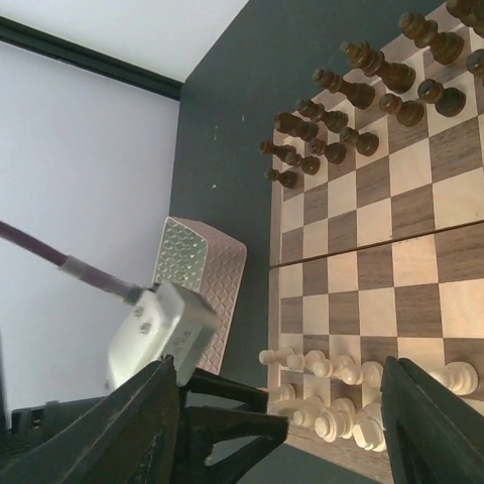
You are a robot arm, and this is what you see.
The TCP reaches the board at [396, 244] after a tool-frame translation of 2.9 inches right, 1.4 inches down and 5.9 inches forward.
